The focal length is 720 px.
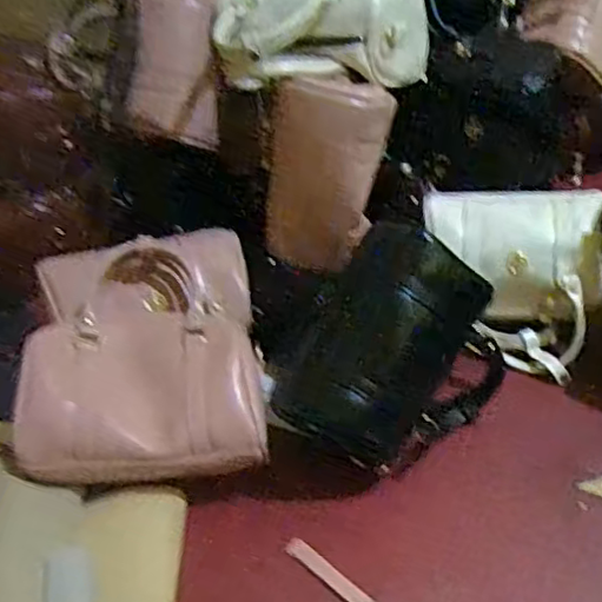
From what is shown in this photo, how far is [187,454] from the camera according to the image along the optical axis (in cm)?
70.1

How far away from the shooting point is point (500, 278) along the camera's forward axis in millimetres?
854

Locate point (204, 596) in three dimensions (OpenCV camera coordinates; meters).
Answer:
(-0.088, 0.271, 0.642)

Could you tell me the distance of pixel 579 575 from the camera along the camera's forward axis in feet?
2.098

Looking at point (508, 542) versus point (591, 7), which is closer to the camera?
point (508, 542)

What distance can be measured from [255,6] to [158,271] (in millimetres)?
329

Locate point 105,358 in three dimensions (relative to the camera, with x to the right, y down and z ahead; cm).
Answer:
(-18.5, 6.0, 71.9)

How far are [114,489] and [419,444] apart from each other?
12.15 inches

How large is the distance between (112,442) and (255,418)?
0.139 m

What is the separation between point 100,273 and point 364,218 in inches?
11.85

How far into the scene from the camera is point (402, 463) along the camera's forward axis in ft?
2.410

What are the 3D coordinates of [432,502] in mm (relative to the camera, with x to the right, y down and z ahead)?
(135, 208, 708)

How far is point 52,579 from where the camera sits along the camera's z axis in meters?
0.595

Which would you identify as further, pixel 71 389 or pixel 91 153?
pixel 91 153

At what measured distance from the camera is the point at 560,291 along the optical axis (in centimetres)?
82.1

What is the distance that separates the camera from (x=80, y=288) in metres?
0.784

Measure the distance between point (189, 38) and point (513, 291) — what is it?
488 mm

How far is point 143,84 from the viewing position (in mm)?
935

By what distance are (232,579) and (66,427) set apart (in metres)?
0.210

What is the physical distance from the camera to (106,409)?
27.93 inches
